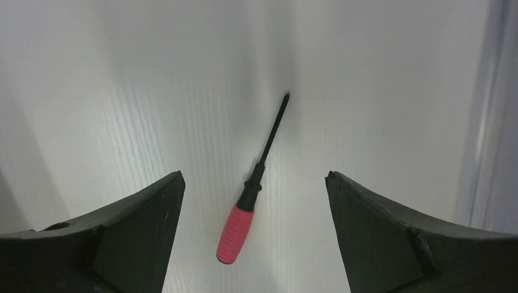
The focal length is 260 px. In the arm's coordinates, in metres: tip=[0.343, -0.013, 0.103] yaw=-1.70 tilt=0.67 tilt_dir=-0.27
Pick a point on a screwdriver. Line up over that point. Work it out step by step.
Screwdriver: at (236, 228)
Going straight down, the gripper lands at: (244, 142)
Error right in the image ≈ -0.009 m
Error up in the image ≈ -0.081 m
Image right, in the arm's axes = (cos(yaw), sin(yaw)) = (cos(-1.70), sin(-1.70)) = (-0.129, -0.992)
Image up, in the arm's axes = (-sin(yaw), cos(yaw)) = (0.992, -0.129)
Move = error right * image right + error up * image up = -0.009 * (-0.129, -0.992) + (-0.081) * (0.992, -0.129) = (-0.079, 0.019) m
New position = tip + move = (0.343, -0.013) + (-0.079, 0.019) = (0.264, 0.006) m
Distance to move = sqrt((-0.079)^2 + 0.019^2) = 0.081 m
Lined up to begin with (within 0.02 m)? 0.081 >= 0.02, so no
